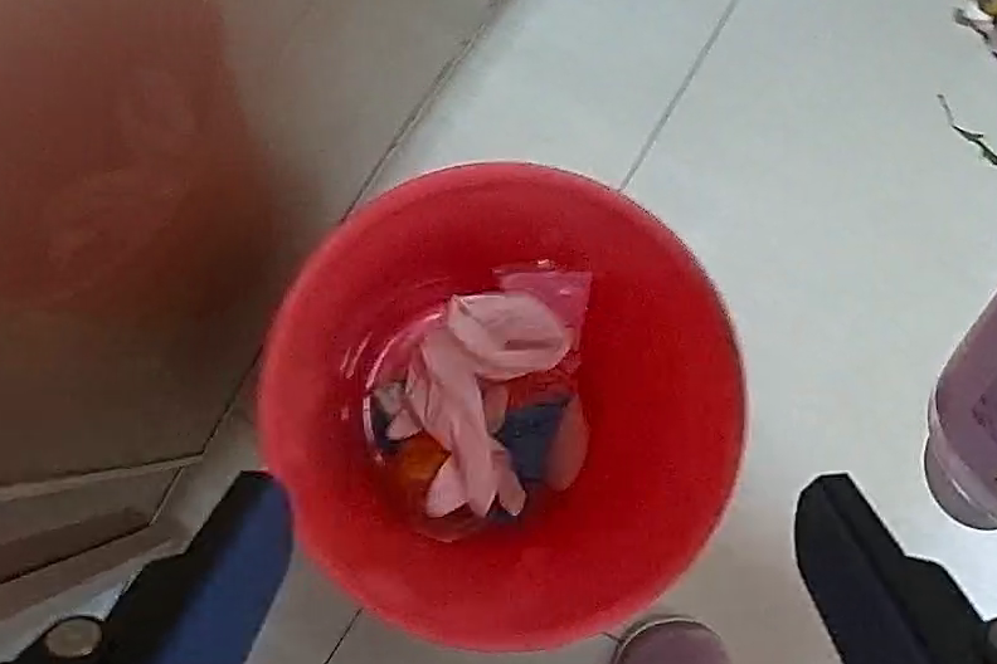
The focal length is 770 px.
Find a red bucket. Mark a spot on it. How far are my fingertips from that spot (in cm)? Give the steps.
Where the fingertips would meet: pixel (532, 472), depth ≈ 13.1 cm
Red bucket: pixel (584, 562), depth ≈ 37.5 cm
Forward = object depth - fingertip depth = 37.5 - 13.1 = 24.4 cm
Right of the fingertips ≈ 2.6 cm
Down from the fingertips ≈ 11.4 cm
Distance = sqrt(forward^2 + right^2 + down^2) = sqrt(24.4^2 + 2.6^2 + 11.4^2) = 27.1 cm
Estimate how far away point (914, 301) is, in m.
0.618
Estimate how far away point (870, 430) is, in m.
0.588
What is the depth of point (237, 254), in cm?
34.7
